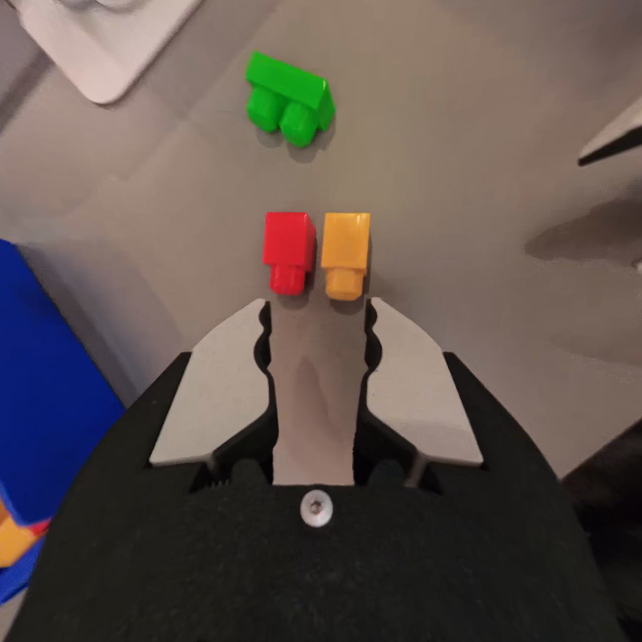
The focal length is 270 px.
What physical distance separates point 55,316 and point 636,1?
0.52 metres

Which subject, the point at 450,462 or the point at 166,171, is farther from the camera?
the point at 166,171

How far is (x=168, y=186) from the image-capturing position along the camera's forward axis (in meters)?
0.25

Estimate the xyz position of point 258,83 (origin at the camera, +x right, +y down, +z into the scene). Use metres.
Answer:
(-0.046, -0.176, 0.200)

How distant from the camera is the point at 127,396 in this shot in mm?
249

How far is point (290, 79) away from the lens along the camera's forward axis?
19.4 centimetres

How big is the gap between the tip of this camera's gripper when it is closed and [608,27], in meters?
0.28

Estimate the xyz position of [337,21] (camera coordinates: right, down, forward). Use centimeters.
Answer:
(1.4, -24.5, 22.1)

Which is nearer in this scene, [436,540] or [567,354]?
[436,540]

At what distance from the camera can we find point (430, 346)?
94 mm

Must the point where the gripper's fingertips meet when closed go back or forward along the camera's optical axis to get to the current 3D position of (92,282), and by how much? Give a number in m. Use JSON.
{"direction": "forward", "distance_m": 0.117}

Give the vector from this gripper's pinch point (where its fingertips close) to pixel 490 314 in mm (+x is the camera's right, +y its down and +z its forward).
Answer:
(125, 5, 54)

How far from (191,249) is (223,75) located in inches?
6.19

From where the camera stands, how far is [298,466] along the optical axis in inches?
8.60

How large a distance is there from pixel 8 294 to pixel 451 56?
16.15 inches

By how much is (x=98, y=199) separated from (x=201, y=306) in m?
0.15

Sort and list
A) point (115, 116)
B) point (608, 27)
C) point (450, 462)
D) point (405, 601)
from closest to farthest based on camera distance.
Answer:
point (405, 601), point (450, 462), point (608, 27), point (115, 116)

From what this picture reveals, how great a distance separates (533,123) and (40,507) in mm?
397

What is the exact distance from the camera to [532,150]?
7.62 inches

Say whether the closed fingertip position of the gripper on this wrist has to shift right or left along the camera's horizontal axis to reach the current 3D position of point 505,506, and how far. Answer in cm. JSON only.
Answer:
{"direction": "right", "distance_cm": 3.7}

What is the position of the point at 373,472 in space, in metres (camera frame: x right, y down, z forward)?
(0.011, 0.032, 0.058)

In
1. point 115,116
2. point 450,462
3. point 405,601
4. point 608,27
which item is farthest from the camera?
point 115,116

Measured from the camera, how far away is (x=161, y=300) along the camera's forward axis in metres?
0.25

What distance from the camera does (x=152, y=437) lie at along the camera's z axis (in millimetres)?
65

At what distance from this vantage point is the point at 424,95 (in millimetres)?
208

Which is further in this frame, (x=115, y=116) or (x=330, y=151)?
(x=115, y=116)

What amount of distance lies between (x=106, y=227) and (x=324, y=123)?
0.733 feet
